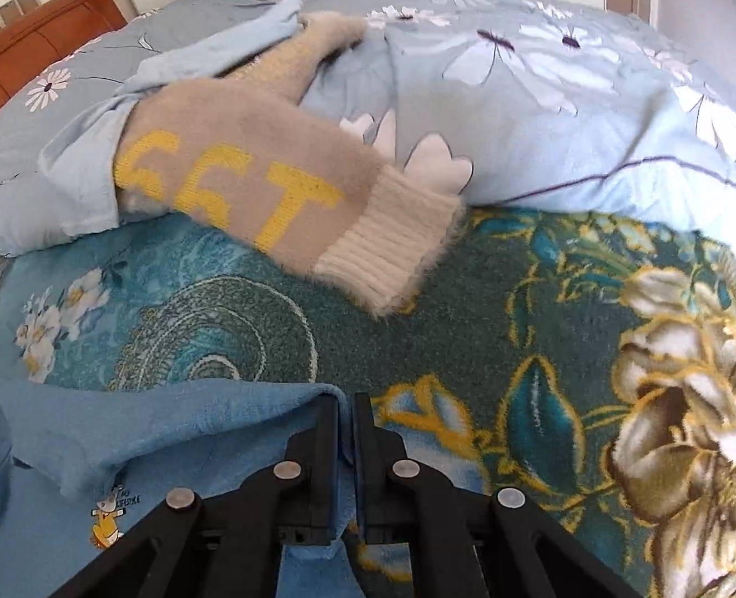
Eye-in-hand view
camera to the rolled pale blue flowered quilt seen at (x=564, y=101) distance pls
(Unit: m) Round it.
Around 0.17 metres.

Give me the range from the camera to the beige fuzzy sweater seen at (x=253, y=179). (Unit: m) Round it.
Its depth is about 0.21 metres.

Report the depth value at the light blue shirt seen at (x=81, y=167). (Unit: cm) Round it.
That's 18 centimetres.

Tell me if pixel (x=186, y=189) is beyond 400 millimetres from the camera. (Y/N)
N

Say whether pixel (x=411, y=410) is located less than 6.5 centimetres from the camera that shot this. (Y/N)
N

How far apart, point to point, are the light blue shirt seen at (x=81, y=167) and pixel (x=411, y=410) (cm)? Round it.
About 29 centimetres, straight-line.

